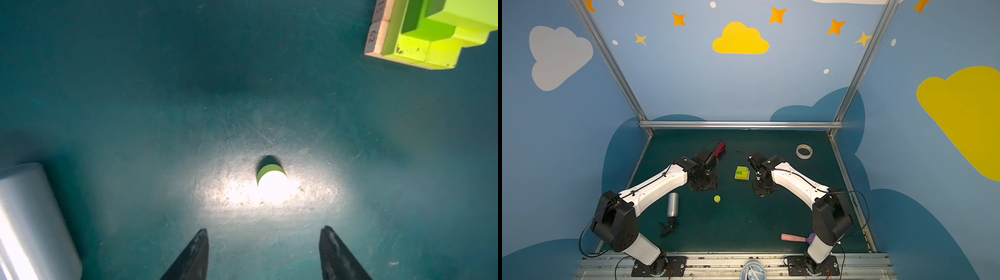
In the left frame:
Give the vertical distance between the gripper's pointing direction and the tan bars at pixel (379, 24) in the hand-mounted camera view. Tell me briefly. Roughly 8.5 centimetres up.
Is the lime cylinder at pixel (271, 183) positioned less than 20 centimetres from the arm's fingertips? yes
Along the approach axis only, how far from the fingertips to the tan bars at pixel (379, 24)? Tell me briefly. 11.7 centimetres.
